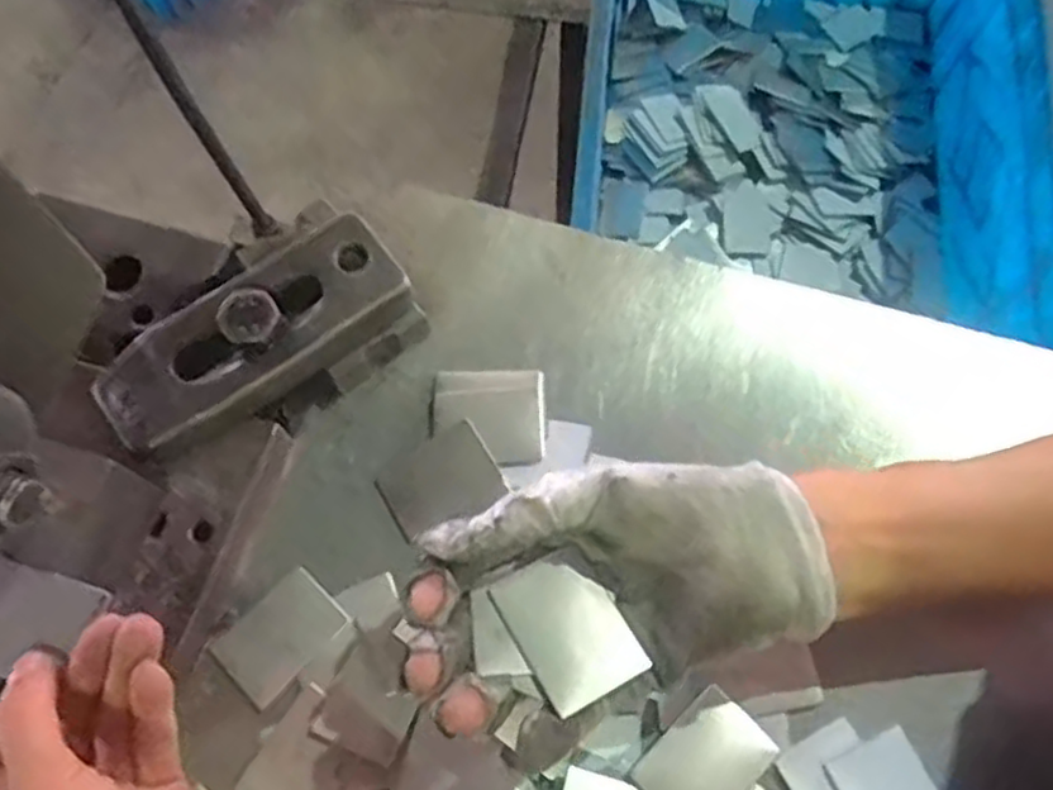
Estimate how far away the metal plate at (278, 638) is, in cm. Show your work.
Edges: (232, 680), (329, 594)
Real size ≈ 5.3 cm
Size in the image = sqrt((329 - 232)^2 + (680 - 594)^2) = 130 px
Focal length ≈ 870 px
Distance from the camera = focal length * real size / size in the image = 870 * 5.3 / 130 = 35.5 cm
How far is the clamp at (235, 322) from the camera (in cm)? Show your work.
Edges: (105, 419), (393, 258)
Real size ≈ 13.9 cm
Size in the image = sqrt((393 - 105)^2 + (419 - 258)^2) = 330 px
Distance from the camera = focal length * real size / size in the image = 870 * 13.9 / 330 = 36.6 cm
